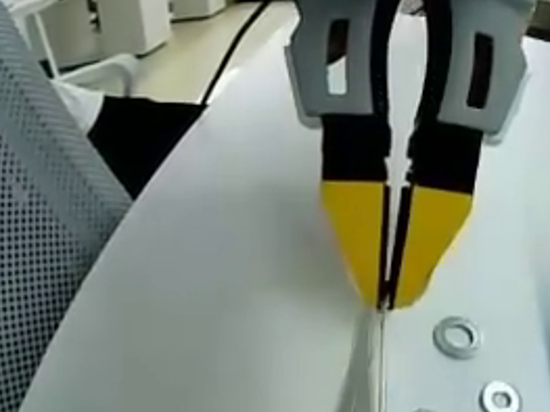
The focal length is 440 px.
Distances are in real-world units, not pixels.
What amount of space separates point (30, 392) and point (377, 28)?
18.4 centimetres

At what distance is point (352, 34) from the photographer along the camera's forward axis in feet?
0.443

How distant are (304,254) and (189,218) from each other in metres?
0.066

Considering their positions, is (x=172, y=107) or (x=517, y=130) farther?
(x=172, y=107)

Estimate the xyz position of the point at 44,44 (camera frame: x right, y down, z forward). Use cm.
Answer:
(-144.3, -108.4, 237.8)

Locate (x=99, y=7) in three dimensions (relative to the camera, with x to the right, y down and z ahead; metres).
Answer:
(-1.390, -1.610, 3.019)

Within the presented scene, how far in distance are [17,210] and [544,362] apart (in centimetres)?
24.6

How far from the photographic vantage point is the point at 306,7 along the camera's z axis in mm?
137

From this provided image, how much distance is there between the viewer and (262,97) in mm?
345

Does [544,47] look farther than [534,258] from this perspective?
Yes

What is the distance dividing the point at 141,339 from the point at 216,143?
154mm

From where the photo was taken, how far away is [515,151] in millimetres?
268

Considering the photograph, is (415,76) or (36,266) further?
(415,76)

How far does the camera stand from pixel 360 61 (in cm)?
13.6

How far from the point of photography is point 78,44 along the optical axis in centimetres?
327.4

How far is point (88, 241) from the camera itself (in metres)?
0.227

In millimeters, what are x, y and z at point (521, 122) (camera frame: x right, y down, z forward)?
(186, -76, 306)

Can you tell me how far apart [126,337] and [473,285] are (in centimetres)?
14.8

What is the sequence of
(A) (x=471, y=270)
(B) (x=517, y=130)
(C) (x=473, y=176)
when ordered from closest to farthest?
(C) (x=473, y=176)
(A) (x=471, y=270)
(B) (x=517, y=130)

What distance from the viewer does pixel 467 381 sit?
0.448 feet

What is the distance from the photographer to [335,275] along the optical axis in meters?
0.184

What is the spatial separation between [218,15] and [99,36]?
1254 millimetres

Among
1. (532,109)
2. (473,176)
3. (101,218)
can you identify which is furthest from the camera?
(532,109)
